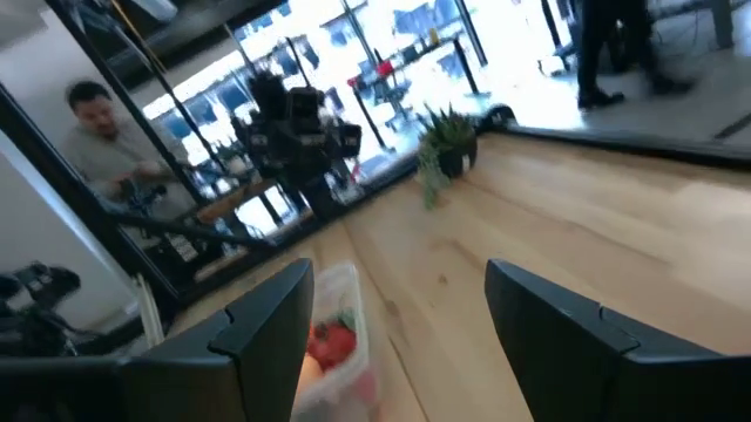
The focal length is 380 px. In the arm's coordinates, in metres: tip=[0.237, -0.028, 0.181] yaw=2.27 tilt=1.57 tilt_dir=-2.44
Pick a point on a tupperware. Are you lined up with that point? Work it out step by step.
Tupperware: pixel (339, 317)
Spot straight below the gripper: below the picture
Gap right in the picture: about -0.127 m
Gap up in the picture: about 0.235 m
Picture right, in the arm's axes = (cos(yaw), sin(yaw)) = (cos(2.27), sin(2.27)) = (-0.644, 0.765)
Picture up, in the arm's axes = (-sin(yaw), cos(yaw)) = (-0.765, -0.644)
Move = gap right * picture right + gap up * picture up = -0.127 * (-0.644, 0.765) + 0.235 * (-0.765, -0.644) = (-0.098, -0.248) m
Goal = tip + move = (0.237, -0.028) + (-0.098, -0.248) = (0.139, -0.276) m
Length of the move = sqrt((-0.098)^2 + (-0.248)^2) = 0.267 m
Lined up (within 0.02 m)? 0.267 >= 0.02, so no
